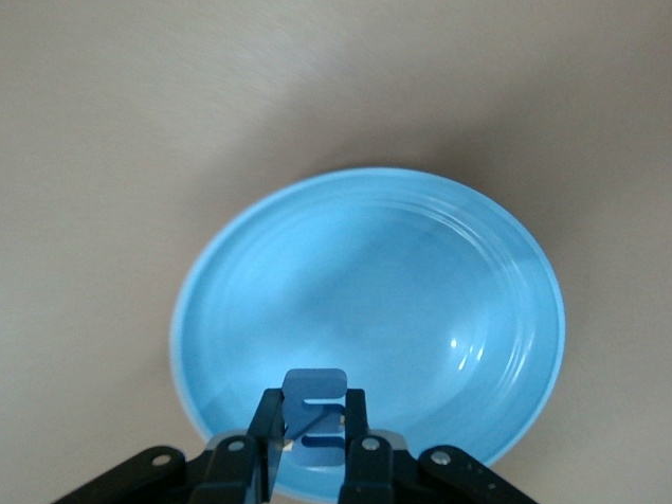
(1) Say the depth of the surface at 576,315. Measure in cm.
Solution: 22.9
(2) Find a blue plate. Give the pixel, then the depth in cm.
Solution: 367,306, 21.7 cm
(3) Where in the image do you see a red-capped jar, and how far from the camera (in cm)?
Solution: No red-capped jar in this image.
